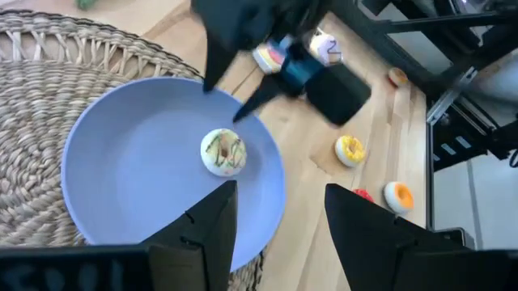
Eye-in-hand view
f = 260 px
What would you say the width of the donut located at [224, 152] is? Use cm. 4.8 cm.
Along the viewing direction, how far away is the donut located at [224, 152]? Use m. 0.268 m.
